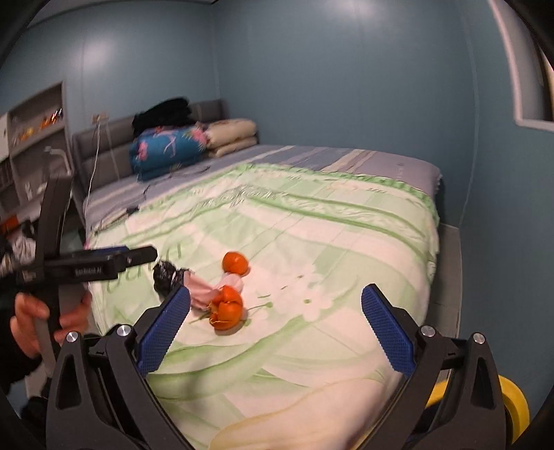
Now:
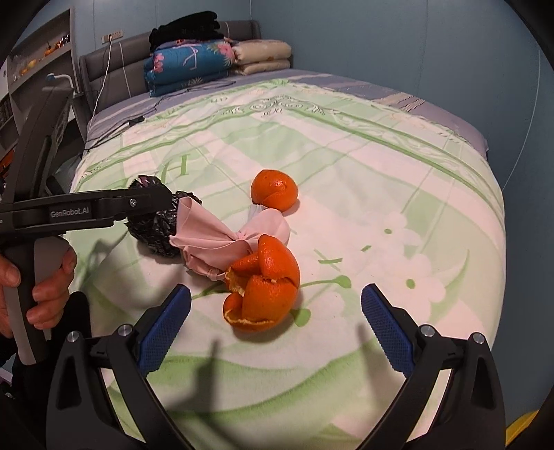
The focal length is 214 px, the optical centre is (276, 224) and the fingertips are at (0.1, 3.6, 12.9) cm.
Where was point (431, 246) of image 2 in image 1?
[328, 279]
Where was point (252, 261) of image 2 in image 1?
[220, 297]
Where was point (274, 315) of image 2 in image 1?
[231, 318]
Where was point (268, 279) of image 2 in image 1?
[226, 302]
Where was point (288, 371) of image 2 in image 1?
[240, 345]
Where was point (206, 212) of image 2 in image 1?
[198, 277]
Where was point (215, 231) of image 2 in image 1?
[203, 286]
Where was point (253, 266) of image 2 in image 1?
[221, 299]
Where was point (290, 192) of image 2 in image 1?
[244, 263]
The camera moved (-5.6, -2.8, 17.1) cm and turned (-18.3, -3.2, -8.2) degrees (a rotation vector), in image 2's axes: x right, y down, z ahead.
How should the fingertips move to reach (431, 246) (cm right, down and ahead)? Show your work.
Match in image 1: (328, 279)
Lens distortion: too large to triangulate
Depth: about 17.0 cm
Right of the camera: about 15.3 cm
Down from the camera: about 2.2 cm
From the fingertips = (right, down, depth) - fingertips = (15.3, 2.2, 17.0) - (0.1, 3.6, 12.9) = (15.2, -1.4, 4.1) cm
Is that point where the fingertips would close? no
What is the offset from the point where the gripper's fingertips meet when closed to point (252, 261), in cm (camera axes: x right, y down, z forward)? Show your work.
Match in image 1: (220, 297)
Lens distortion: too large to triangulate
Depth: about 14.0 cm
Right of the camera = (x - centre x) * depth / focal length = (252 - 276) * 14.0 / 214 = -1.6 cm
Down from the camera = (y - centre y) * depth / focal length = (261 - 224) * 14.0 / 214 = 2.4 cm
From the fingertips = (right, down, depth) - fingertips = (-1.6, 2.4, 14.0) - (0.1, 3.6, 12.9) = (-1.7, -1.2, 1.1) cm
Is that point where the fingertips would close? maybe
